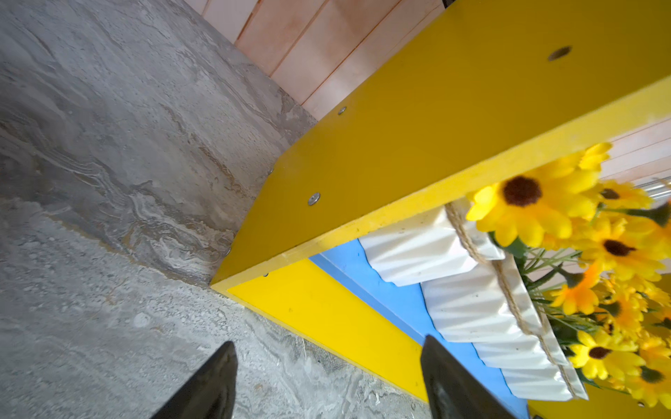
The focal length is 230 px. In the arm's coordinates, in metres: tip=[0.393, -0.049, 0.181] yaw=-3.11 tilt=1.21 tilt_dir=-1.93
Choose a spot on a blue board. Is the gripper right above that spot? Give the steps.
Blue board: pixel (395, 301)
Going straight down, the gripper lands at: (187, 362)
Gap right in the image: about 0.131 m
Gap up in the image: about 0.047 m
Image right, in the arm's axes = (cos(yaw), sin(yaw)) = (cos(-3.11), sin(-3.11)) = (-1.000, -0.032)
Image up, in the arm's axes = (-sin(yaw), cos(yaw)) = (0.032, -1.000)
Move = gap right * image right + gap up * image up = 0.131 * (-1.000, -0.032) + 0.047 * (0.032, -1.000) = (-0.129, -0.051) m
New position = tip + move = (0.393, -0.049) + (-0.129, -0.051) = (0.264, -0.100) m
Length of the move = sqrt((-0.129)^2 + (-0.051)^2) = 0.139 m
Lined up (within 0.02 m)? 0.139 >= 0.02, so no
